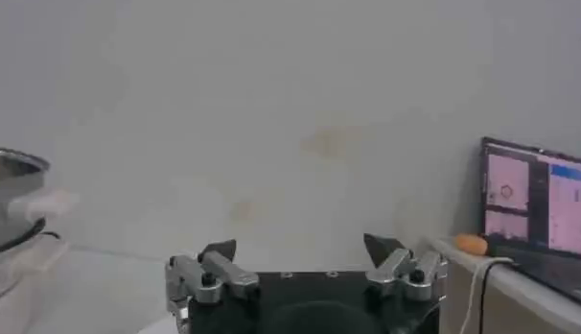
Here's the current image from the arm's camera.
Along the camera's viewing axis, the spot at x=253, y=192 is 67 cm out.
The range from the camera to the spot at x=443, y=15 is 67 cm.
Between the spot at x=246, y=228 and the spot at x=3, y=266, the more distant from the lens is the spot at x=246, y=228.
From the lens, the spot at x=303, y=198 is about 68 cm away.
